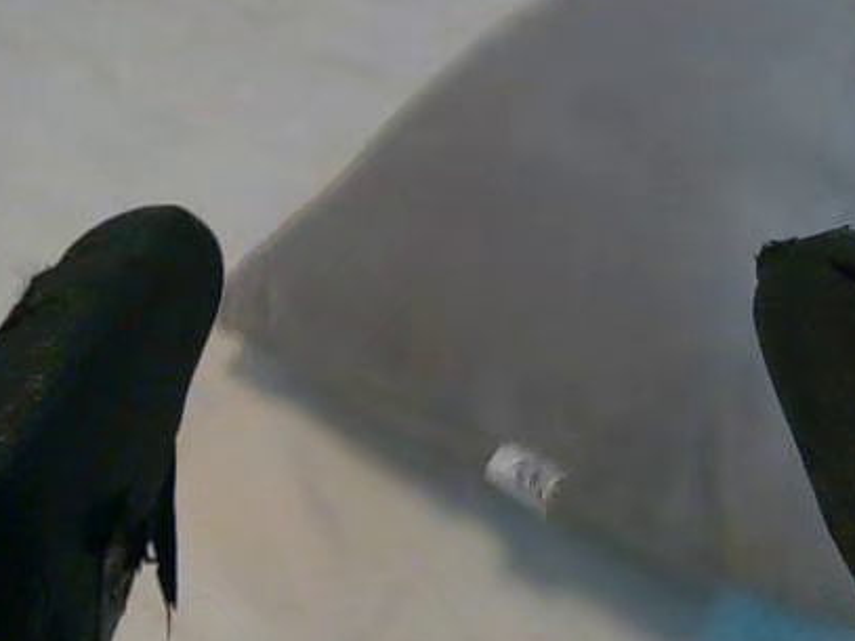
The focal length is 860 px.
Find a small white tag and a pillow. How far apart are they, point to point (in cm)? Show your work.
Small white tag: at (522, 473), depth ≈ 27.5 cm
Pillow: at (517, 288), depth ≈ 27.3 cm
Difference in the image plane ≈ 5.9 cm
Depth difference = 27.5 - 27.3 = 0.2 cm
Total distance = sqrt(difference in the image plane^2 + depth difference^2) = sqrt(5.9^2 + 0.2^2) = 5.9 cm
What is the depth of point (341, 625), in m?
0.311
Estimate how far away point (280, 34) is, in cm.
70.7
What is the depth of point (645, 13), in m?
0.353
